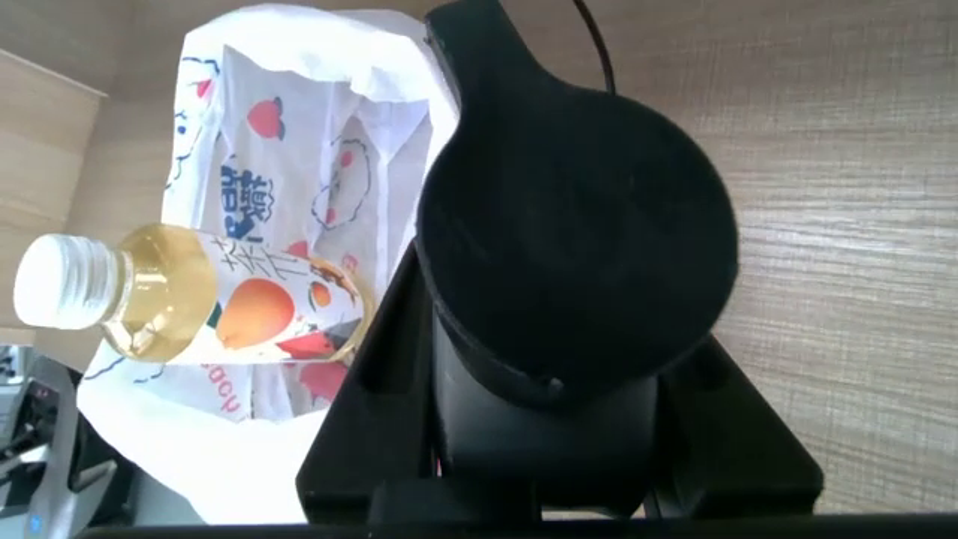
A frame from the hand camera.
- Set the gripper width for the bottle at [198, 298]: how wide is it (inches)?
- Roughly 2.6 in.
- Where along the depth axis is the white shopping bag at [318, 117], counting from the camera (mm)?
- The depth is 371 mm.
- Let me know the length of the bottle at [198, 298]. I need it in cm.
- It comes to about 18.6 cm.
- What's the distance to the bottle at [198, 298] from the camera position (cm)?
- Approximately 23.1 cm.
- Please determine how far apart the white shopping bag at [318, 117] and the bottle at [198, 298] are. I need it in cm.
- Roughly 19.1 cm in a straight line.
